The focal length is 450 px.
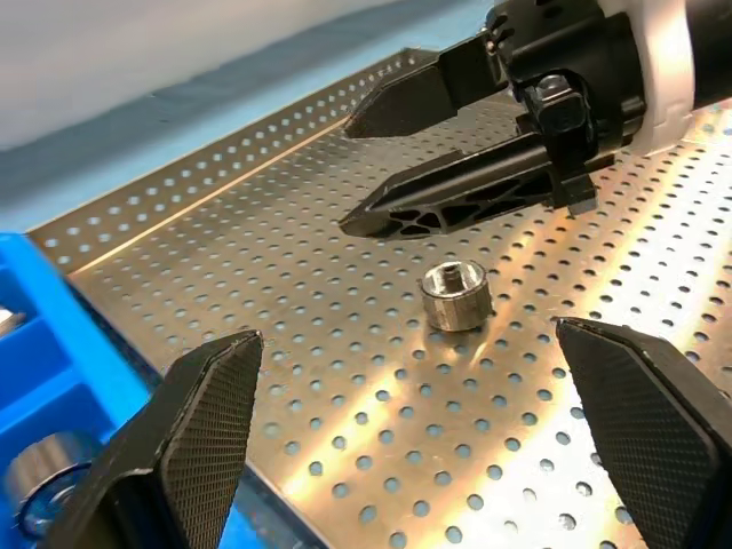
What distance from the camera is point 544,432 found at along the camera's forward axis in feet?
0.677

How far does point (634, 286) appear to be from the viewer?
0.268 metres

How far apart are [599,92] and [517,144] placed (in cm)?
2.7

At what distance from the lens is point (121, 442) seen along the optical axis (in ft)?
0.208

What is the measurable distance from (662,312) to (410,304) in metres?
0.142

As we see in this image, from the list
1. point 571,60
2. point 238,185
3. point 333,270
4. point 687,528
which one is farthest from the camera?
point 238,185

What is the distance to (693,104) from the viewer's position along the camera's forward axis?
0.135 m

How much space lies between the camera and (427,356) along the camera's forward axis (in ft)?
0.805

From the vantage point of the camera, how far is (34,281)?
0.226m

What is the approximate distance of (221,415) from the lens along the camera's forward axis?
78 mm

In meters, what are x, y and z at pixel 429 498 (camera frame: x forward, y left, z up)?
(0.191, -0.026, -0.093)

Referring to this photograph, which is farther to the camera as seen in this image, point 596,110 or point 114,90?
point 114,90

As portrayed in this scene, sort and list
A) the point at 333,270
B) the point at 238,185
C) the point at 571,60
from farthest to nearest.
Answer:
1. the point at 238,185
2. the point at 333,270
3. the point at 571,60

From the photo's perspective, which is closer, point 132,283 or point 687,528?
point 687,528

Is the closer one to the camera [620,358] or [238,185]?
[620,358]

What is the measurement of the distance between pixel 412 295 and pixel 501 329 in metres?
0.058

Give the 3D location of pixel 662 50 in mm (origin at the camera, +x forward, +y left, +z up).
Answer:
(124, -82, 64)

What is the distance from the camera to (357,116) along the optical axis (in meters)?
0.206

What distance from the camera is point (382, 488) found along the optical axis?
0.195 m

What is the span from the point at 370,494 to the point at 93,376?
0.123 meters

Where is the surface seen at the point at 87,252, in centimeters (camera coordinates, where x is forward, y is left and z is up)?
(33.6, 21.1, 2.0)

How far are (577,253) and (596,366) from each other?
0.735ft

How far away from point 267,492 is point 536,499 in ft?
0.372
